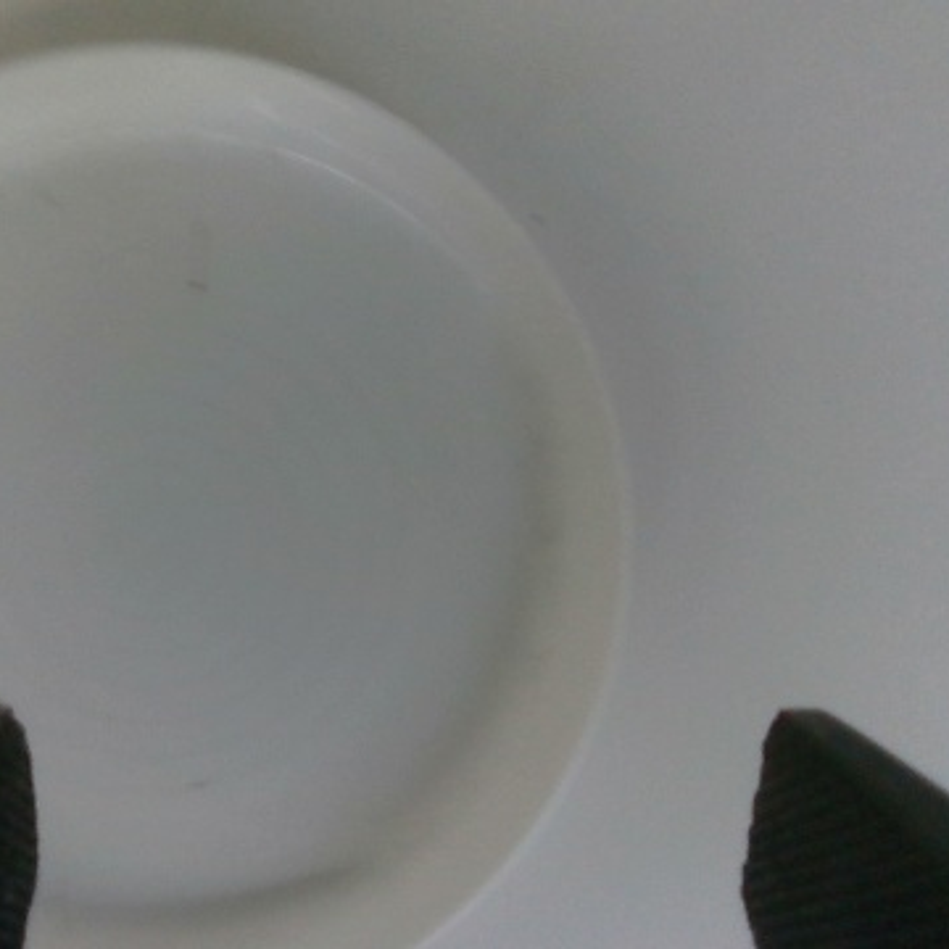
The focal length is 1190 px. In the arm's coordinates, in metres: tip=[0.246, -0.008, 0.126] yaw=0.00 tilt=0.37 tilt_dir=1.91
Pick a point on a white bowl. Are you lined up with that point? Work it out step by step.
White bowl: pixel (146, 475)
Spot straight below the gripper: (442, 625)
Gap right in the picture ≈ -0.062 m
Gap up in the picture ≈ 0.030 m
Picture right, in the arm's axes = (cos(yaw), sin(yaw)) = (cos(0.00), sin(0.00)) = (1.000, 0.000)
Picture up, in the arm's axes = (-sin(yaw), cos(yaw)) = (0.000, 1.000)
Move = gap right · picture right + gap up · picture up = -0.062 · (1.000, 0.000) + 0.030 · (0.000, 1.000) = (-0.062, 0.030) m
Goal = tip + move = (0.246, -0.008) + (-0.062, 0.030) = (0.184, 0.022) m
Distance to move = √((-0.062)² + 0.030²) = 0.069 m
Lined up (within 0.02 m)? 0.069 ≥ 0.02, so no
